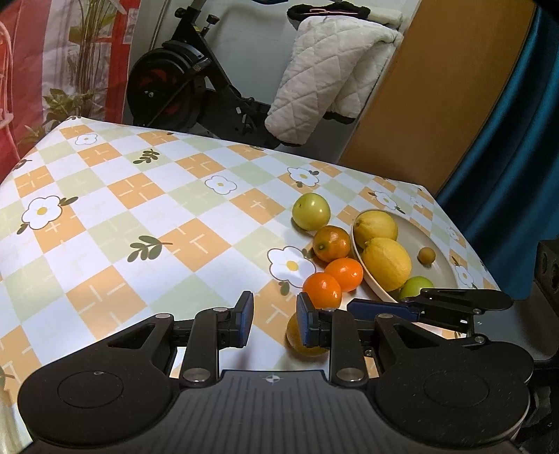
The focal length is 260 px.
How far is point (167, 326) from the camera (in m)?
0.087
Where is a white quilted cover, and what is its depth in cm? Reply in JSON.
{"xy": [340, 56], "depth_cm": 61.3}
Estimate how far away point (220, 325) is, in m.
0.106
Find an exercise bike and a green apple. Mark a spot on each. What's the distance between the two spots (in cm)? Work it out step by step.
Exercise bike: at (167, 93), depth ≈ 98.2 cm
Green apple: at (311, 209), depth ≈ 30.3 cm
Difference across the image ≈ 80.1 cm
Depth difference = 98.2 − 30.3 = 67.9 cm
Total distance = √(difference across the image² + depth difference²) = √(80.1² + 67.9²) = 105.0 cm
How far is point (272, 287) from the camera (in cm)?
25.1
